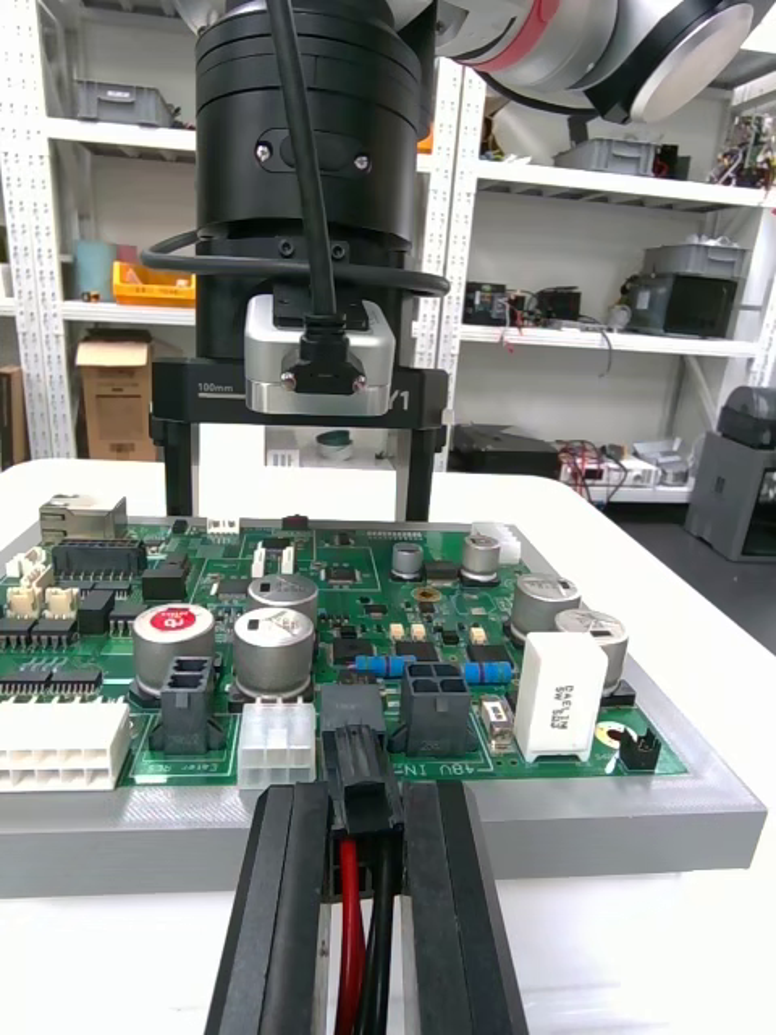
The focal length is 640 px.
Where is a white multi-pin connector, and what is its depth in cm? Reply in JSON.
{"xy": [68, 746], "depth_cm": 12.2}
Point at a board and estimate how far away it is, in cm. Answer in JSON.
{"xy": [364, 566], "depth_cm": 22.8}
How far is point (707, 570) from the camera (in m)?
2.38
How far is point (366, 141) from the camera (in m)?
0.22
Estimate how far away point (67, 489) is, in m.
0.74
